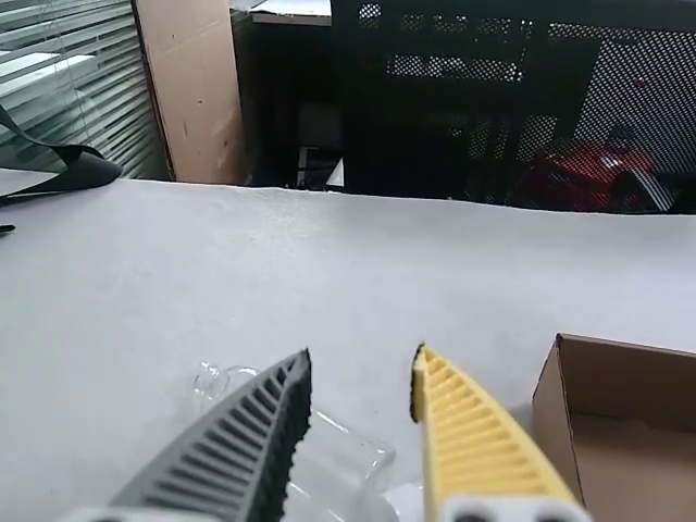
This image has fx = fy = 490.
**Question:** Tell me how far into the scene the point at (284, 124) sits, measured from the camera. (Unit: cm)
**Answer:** ~163.7 cm

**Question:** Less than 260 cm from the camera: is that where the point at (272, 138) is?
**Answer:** Yes

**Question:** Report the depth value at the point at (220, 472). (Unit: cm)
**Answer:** ~8.6 cm

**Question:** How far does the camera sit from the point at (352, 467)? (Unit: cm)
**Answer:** ~24.1 cm

